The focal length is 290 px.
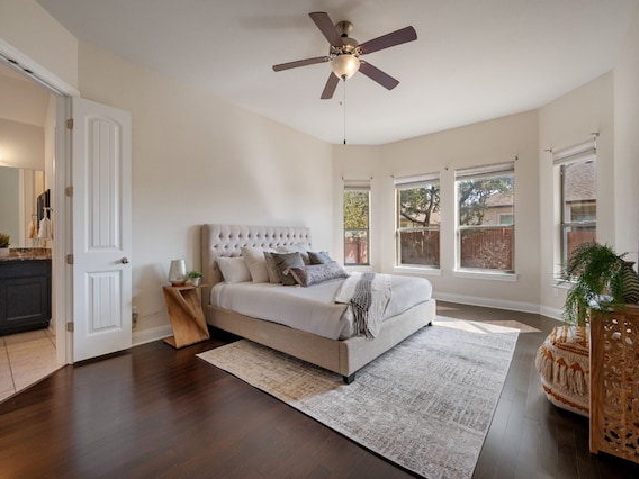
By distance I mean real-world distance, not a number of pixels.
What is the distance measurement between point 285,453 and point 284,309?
1237mm

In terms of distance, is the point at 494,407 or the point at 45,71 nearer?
the point at 494,407

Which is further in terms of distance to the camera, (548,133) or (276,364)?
(548,133)

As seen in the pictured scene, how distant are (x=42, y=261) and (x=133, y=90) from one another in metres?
2.41

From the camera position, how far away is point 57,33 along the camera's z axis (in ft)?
8.43

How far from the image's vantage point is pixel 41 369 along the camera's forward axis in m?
2.60

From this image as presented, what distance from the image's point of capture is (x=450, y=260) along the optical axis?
5177mm

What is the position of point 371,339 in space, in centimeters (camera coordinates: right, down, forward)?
(46, 87, 255)

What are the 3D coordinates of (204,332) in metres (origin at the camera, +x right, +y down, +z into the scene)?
(-1.33, 1.07, 3.39)

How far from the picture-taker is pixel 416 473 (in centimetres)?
146

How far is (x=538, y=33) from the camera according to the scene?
264cm

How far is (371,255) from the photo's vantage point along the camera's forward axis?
601 cm

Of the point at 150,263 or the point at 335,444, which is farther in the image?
the point at 150,263

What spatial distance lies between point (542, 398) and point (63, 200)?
171 inches

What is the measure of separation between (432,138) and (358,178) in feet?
5.08

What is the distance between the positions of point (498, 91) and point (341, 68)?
8.22 ft

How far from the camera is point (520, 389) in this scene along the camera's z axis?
2.26 metres

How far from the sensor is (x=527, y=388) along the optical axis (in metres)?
2.28

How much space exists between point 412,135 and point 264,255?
366 centimetres

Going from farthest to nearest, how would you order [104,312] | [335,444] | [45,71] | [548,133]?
[548,133] → [104,312] → [45,71] → [335,444]

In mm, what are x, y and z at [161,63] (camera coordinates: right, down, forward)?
(-1708, -1905, 3175)

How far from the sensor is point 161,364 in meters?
2.71

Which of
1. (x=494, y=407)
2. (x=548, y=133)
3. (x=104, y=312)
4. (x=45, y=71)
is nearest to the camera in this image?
(x=494, y=407)
